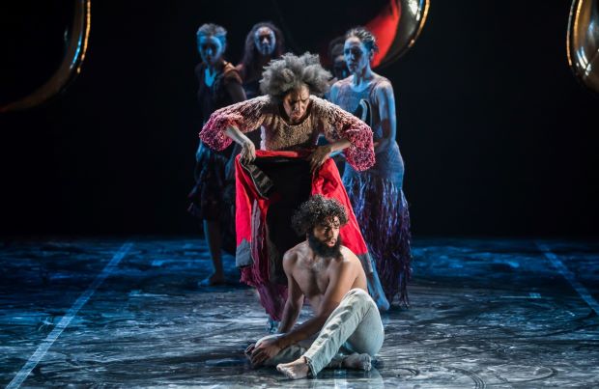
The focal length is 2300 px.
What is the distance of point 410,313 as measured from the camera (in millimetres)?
13249

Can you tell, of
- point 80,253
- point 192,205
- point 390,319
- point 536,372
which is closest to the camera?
point 536,372

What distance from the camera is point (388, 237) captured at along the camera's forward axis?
537 inches

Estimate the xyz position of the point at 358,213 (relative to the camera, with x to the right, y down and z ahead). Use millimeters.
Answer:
(349, 114, 13488)

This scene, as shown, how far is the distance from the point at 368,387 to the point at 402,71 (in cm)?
1090

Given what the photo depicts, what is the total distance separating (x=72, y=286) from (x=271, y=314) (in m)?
3.62

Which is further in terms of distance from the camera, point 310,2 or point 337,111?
point 310,2

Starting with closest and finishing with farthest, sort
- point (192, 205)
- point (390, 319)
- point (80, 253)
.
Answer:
1. point (390, 319)
2. point (192, 205)
3. point (80, 253)

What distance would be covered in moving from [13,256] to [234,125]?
23.1 ft

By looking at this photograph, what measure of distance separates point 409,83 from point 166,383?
10850 mm

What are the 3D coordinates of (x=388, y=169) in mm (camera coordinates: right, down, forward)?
(527, -148, 13543)

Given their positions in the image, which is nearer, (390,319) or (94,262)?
(390,319)

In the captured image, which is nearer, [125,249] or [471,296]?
[471,296]

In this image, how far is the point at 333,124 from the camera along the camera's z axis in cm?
1138

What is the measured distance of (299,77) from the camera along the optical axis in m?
11.1

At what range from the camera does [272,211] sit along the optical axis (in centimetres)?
1135

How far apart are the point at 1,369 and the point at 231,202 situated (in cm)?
513

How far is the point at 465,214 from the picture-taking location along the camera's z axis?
20.7 meters

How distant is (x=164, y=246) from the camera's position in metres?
19.4

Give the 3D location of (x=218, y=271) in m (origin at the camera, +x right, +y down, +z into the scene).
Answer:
(-0.54, 0.52, 15.44)

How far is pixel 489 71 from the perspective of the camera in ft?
66.1

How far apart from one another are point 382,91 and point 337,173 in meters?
1.78

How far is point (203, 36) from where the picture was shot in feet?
48.8
